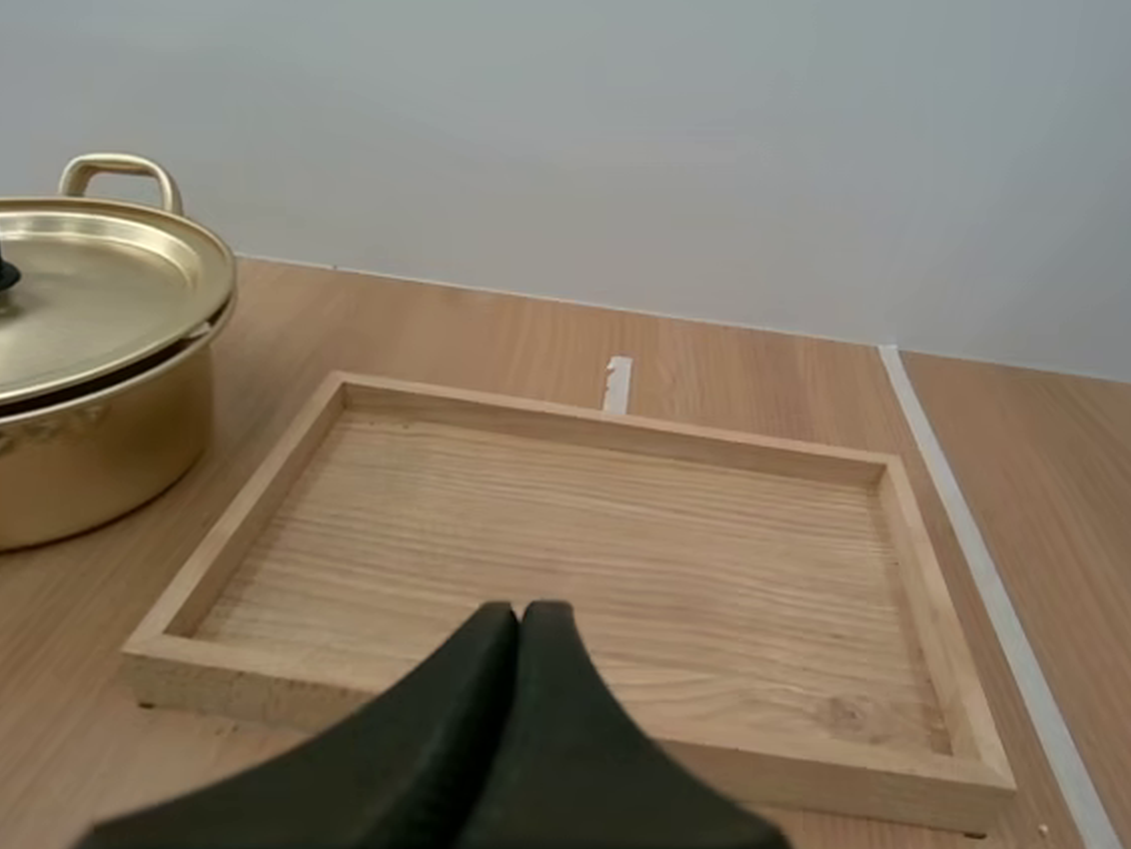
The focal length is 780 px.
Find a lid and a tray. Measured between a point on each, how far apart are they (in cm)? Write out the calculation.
Lid: at (83, 287), depth ~ 28.8 cm
Tray: at (751, 579), depth ~ 29.8 cm
Gap across the image ~ 27.5 cm
Depth gap = 29.8 - 28.8 = 1.0 cm
Total distance = sqrt(gap across the image**2 + depth gap**2) = sqrt(27.5**2 + 1.0**2) = 27.5 cm
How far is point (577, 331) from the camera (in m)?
0.457
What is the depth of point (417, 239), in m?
0.472
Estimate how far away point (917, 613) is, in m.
0.288
